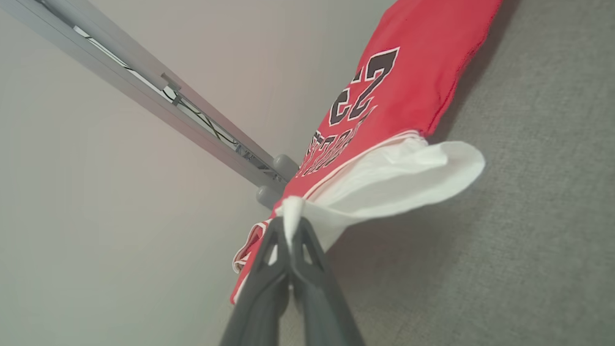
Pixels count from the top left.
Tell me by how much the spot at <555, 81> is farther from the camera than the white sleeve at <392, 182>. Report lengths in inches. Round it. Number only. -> 3
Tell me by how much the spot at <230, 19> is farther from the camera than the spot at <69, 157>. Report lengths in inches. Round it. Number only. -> 5
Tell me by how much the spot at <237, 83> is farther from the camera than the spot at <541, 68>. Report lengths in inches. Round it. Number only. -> 12
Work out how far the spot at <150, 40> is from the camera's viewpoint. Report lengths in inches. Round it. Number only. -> 18
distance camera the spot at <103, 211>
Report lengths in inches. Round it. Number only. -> 17
